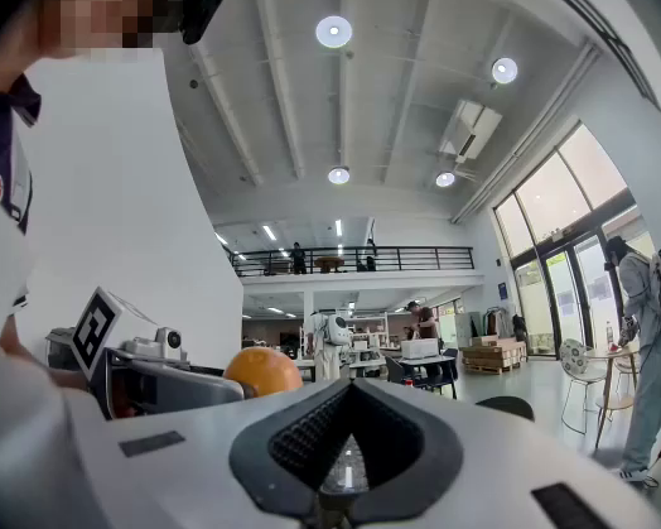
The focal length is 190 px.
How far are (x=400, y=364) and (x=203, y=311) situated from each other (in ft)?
7.914

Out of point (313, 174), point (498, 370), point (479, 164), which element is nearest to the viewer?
point (498, 370)

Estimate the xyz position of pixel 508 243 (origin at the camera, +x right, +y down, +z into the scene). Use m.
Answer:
(4.693, -0.686, 3.818)

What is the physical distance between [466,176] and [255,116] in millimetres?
5658

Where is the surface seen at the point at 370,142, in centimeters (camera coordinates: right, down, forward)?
(98.8, -331.8, 465.3)

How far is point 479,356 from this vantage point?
3090 mm

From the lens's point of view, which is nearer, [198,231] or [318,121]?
[198,231]

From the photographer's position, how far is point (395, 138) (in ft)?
14.088

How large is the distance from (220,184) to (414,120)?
6.060 metres

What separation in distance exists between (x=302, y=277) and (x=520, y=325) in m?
5.294

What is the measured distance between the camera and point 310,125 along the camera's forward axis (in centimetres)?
444.0

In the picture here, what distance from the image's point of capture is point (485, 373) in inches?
110.12

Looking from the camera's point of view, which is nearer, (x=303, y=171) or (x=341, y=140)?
(x=341, y=140)

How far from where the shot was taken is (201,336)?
1.847 m

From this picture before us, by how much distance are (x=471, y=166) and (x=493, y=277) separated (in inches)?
126.94

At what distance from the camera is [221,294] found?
8.113 feet

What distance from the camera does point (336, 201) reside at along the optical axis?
5.834 metres

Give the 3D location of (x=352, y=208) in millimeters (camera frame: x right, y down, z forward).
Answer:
(655, -1712, 5761)

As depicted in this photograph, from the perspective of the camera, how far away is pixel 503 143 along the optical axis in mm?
3131

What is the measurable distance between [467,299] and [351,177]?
215.85 inches

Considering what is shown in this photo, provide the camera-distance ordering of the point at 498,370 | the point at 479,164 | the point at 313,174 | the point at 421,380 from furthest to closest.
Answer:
1. the point at 313,174
2. the point at 479,164
3. the point at 498,370
4. the point at 421,380

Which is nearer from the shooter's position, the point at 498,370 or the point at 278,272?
the point at 498,370

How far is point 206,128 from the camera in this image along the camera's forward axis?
13.404 ft
